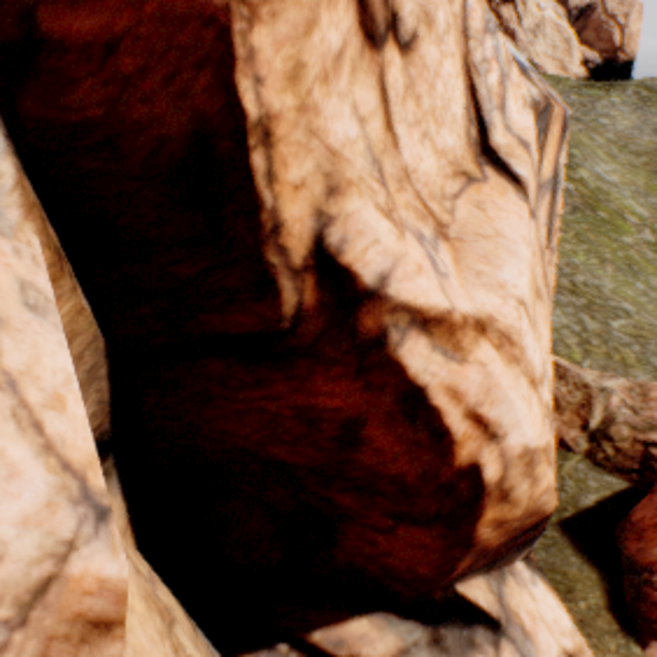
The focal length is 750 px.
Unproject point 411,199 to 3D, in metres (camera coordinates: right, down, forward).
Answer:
(0.83, -1.42, 8.33)

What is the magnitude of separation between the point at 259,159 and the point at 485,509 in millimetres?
4405

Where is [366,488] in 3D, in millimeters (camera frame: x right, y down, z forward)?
(332, 1596, 7665)

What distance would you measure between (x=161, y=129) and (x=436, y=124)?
4.47 m

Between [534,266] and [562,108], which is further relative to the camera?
[562,108]

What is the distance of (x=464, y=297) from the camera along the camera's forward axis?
26.6 feet

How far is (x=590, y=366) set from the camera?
29006 mm

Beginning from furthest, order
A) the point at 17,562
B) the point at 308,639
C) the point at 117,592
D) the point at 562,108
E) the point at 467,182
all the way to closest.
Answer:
the point at 562,108 → the point at 467,182 → the point at 308,639 → the point at 117,592 → the point at 17,562

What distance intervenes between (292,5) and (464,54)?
521 cm

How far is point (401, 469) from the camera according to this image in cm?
747

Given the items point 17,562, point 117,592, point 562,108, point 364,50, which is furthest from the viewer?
point 562,108

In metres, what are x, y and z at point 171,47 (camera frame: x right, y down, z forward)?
(-1.23, -2.16, 5.59)

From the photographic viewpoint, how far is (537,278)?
10.3m

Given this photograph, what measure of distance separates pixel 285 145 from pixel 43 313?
264 cm

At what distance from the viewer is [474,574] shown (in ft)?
31.5

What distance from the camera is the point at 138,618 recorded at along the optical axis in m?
6.04

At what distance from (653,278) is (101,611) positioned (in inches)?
1652

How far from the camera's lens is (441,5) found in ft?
31.6

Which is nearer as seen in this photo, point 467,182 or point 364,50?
point 364,50

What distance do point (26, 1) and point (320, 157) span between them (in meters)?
2.74

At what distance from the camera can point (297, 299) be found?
6652mm

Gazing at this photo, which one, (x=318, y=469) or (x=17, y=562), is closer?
(x=17, y=562)

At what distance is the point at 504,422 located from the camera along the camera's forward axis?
793cm
